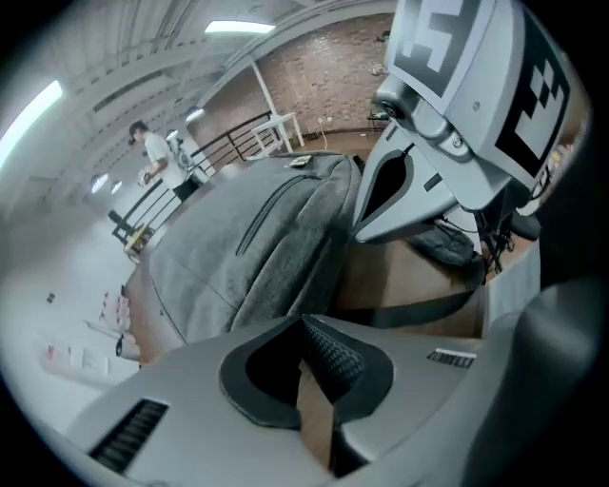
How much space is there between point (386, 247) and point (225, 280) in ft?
0.69

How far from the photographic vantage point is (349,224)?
0.17 meters

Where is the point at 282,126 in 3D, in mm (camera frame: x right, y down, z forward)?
(-368, -2124, 2271)

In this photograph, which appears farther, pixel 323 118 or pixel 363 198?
pixel 323 118

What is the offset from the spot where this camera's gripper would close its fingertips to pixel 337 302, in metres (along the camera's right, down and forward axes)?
(0.036, 0.024, 0.058)

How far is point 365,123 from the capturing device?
236.7cm

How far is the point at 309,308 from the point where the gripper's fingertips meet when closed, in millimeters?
21

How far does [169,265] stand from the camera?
0.14 meters

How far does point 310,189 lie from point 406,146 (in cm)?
12.6

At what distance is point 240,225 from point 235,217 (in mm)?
19

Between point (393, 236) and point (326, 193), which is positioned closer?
point (393, 236)

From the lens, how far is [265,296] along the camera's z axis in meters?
0.12

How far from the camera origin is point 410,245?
0.18 metres

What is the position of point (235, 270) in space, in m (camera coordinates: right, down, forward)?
(-0.060, 0.027, 0.122)

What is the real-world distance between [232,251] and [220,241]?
25 mm

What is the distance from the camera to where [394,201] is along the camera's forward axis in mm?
90

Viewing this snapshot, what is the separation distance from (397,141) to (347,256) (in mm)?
156

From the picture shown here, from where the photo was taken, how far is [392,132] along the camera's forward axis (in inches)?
3.72

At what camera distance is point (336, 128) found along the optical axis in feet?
8.87

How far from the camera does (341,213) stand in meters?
0.17

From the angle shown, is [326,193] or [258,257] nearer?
[258,257]

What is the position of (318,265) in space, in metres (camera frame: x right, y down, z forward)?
(0.016, 0.025, 0.138)

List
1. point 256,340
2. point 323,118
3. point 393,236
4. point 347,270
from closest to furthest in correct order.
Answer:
1. point 256,340
2. point 393,236
3. point 347,270
4. point 323,118

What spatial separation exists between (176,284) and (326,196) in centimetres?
20.7

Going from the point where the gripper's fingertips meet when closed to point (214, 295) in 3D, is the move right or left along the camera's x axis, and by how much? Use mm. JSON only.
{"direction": "left", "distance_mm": 85}

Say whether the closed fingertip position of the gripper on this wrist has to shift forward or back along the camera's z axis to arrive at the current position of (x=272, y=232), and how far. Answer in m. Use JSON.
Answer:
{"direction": "forward", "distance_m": 0.033}

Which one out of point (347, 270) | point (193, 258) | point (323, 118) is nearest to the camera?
point (193, 258)
